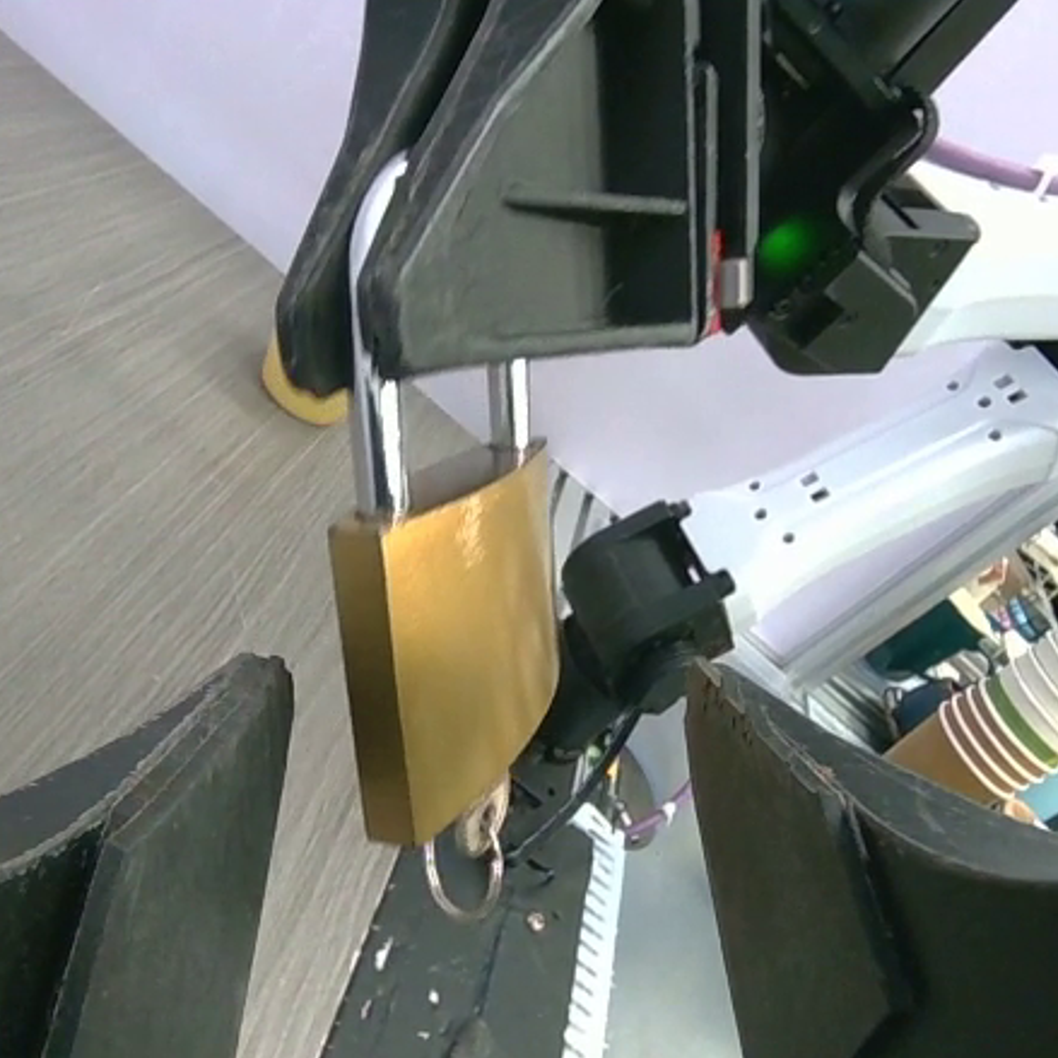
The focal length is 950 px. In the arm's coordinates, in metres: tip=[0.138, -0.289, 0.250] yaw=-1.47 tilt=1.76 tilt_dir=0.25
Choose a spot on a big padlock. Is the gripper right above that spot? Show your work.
Big padlock: at (442, 555)
Where the gripper would land: (489, 682)
Gap right in the picture ≈ -0.021 m
Gap up in the picture ≈ -0.001 m
Picture right, in the arm's axes = (cos(yaw), sin(yaw)) = (cos(-1.47), sin(-1.47)) = (0.101, -0.995)
Picture up, in the arm's axes = (-sin(yaw), cos(yaw)) = (0.995, 0.101)
Move = gap right · picture right + gap up · picture up = -0.021 · (0.101, -0.995) + (-0.001) · (0.995, 0.101) = (-0.003, 0.021) m
New position = tip + move = (0.138, -0.289) + (-0.003, 0.021) = (0.135, -0.268) m
Length of the move = √((-0.003)² + 0.021²) = 0.021 m
Lined up (within 0.02 m)? 0.021 ≥ 0.02, so no
